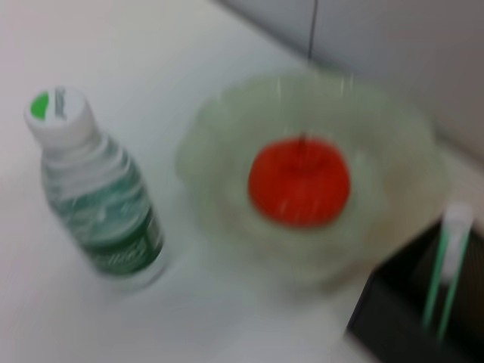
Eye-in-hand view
Q: Measure the width of the bottle from the image. No need to be exact.
A: 56 mm.
Q: What's the grasp width for the orange? No need to be exact.
A: 82 mm.
Q: Which one is closer to the lens, the orange or the plate, in this image?
A: The orange.
